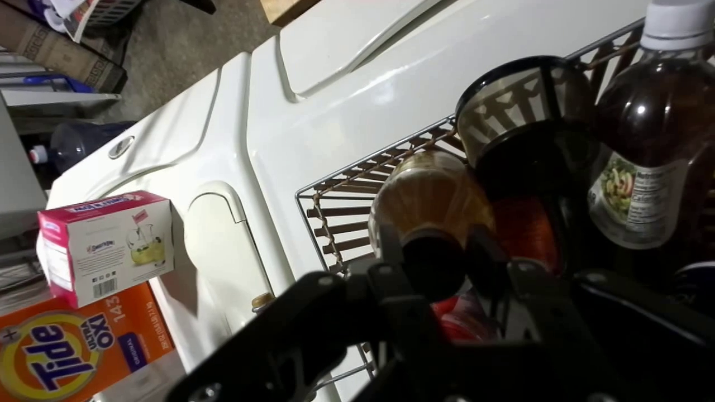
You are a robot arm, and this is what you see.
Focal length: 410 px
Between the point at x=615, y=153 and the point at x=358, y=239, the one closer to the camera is the point at x=615, y=153.
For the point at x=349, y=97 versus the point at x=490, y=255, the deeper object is the point at x=349, y=97.
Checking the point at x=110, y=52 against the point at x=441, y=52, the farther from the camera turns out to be the point at x=110, y=52.
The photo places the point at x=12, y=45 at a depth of 71 inches.
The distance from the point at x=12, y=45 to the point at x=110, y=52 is 15 inches.
